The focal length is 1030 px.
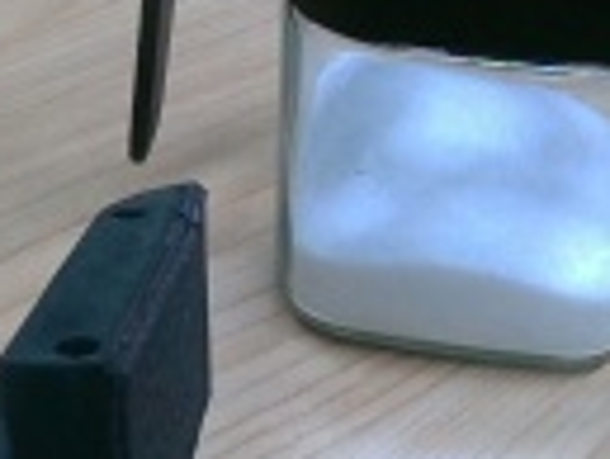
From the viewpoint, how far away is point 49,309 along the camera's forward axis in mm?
80

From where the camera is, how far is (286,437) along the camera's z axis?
181 millimetres

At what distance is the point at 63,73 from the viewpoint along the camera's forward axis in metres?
0.272

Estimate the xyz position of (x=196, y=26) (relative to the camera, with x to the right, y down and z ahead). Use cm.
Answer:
(-3.1, -5.9, 29.6)

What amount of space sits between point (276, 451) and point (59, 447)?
107 millimetres

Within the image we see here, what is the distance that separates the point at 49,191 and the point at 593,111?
4.99 inches

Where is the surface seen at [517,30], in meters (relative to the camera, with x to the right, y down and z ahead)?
(0.031, -0.029, 0.148)

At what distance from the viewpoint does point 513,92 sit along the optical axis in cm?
15.6

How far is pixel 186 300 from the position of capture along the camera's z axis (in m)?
0.092

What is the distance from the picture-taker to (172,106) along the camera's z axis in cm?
26.3

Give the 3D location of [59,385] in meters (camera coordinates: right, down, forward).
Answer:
(-0.017, 0.011, 0.073)

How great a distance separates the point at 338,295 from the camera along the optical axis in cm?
19.1

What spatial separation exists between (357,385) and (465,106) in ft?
0.195

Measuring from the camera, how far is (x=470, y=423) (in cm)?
18.5

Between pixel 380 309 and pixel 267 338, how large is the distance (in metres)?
0.024

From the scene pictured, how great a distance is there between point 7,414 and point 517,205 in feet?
0.381

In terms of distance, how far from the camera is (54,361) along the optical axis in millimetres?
73

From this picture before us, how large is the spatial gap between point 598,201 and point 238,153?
0.101 metres
